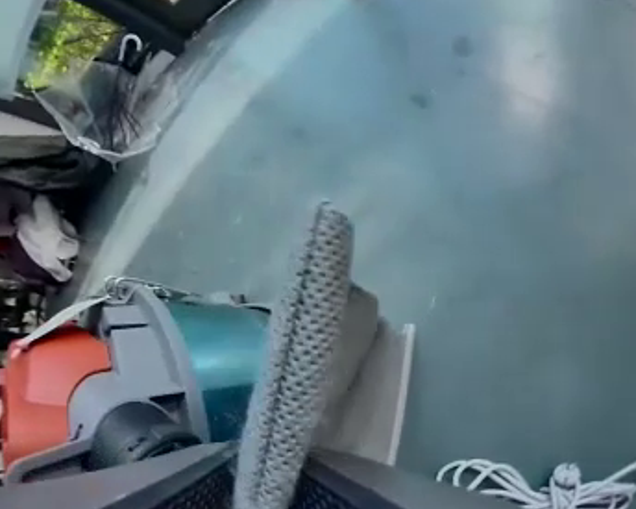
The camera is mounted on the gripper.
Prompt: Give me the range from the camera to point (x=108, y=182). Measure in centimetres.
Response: 118.1 centimetres from the camera.

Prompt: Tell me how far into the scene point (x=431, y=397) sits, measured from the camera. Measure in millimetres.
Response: The camera is 398 millimetres from point (x=431, y=397).

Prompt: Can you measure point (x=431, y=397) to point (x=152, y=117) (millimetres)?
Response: Estimated: 1358 millimetres.

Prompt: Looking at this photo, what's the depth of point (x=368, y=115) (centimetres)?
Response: Point (x=368, y=115) sits about 54.7 centimetres away.

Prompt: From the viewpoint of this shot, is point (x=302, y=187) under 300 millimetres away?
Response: no

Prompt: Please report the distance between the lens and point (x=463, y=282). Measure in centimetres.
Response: It's roughly 41.8 centimetres from the lens.

